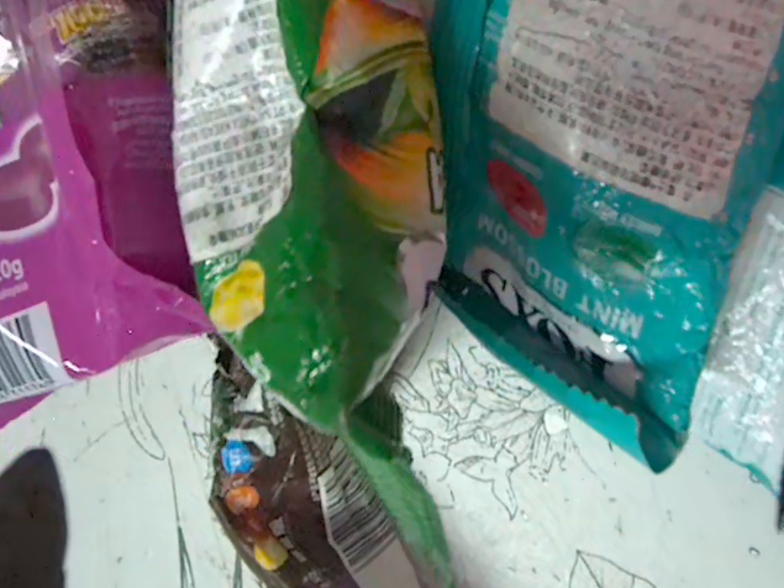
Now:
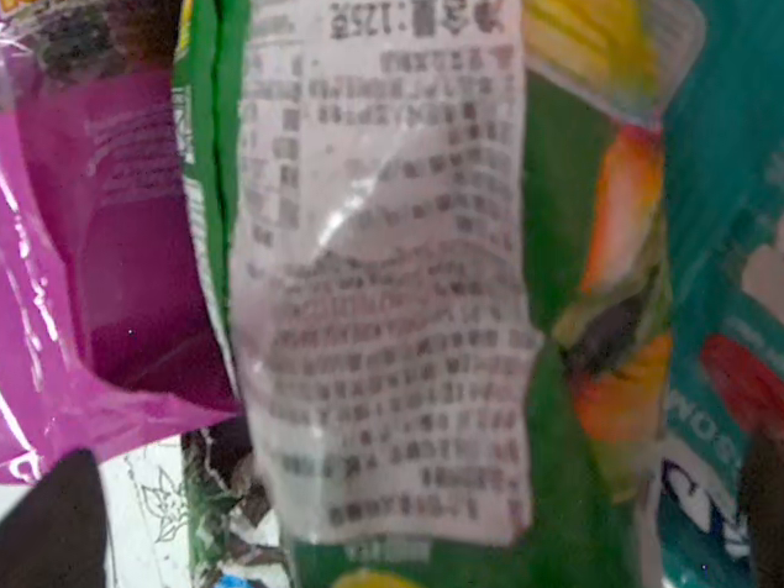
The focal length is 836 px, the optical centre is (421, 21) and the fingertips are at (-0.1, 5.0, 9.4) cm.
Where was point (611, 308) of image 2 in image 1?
[346, 92]
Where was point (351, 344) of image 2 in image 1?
[214, 136]
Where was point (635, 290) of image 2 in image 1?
[363, 83]
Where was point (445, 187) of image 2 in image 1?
[249, 32]
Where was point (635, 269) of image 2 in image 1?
[359, 69]
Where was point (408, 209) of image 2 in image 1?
[232, 48]
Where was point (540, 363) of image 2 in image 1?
[303, 120]
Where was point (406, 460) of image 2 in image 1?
[250, 203]
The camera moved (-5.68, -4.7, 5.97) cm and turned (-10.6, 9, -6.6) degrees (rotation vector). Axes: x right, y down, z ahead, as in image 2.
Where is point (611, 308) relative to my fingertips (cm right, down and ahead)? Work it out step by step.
Match in image 1: (346, 92)
Lens distortion: small
Without the rotation = (346, 92) rotated by (10.6, -9, 6.6) degrees = (211, -80)
Shift in x = 211 - 611 = -400 px
Pixels from centre = 211 - 421 = -210 px
Depth = (focal length × move right - pixels from centre × move ahead) / shift = (836 × (-5.68) - (-210) × 5.97) / (-400) = (-4748.48 - (-1253.7)) / (-400) = -3494.78 / (-400) = 8.7 cm
Right of the camera ≈ 2.0 cm
Down from the camera ≈ 2.8 cm
Offset = (right, down, depth) - fingertips = (2.0, 2.8, 8.7) - (-0.1, 5.0, 9.4) = (2.1, -2.2, -0.7) cm
Would the fingertips close on that exact spot? no
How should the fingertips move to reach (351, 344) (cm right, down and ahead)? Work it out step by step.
Match in image 1: (214, 136)
Lens distortion: small
Without the rotation = (214, 136) rotated by (10.6, -9, 6.6) degrees = (66, -51)
Shift in y = -51 - 344 = -395 px
Pixels from centre = -51 - 21 = -72 px
Depth = (focal length × move down - pixels from centre × move ahead) / shift = (836 × (-4.7) - (-72) × 5.97) / (-395) = (-3929.2 - (-429.84)) / (-395) = -3499.36 / (-395) = 8.9 cm
Right of the camera ≈ -0.7 cm
Down from the camera ≈ 3.2 cm
Offset = (right, down, depth) - fingertips = (-0.7, 3.2, 8.9) - (-0.1, 5.0, 9.4) = (-0.6, -1.8, -0.5) cm
Would the fingertips close on that exact spot? no
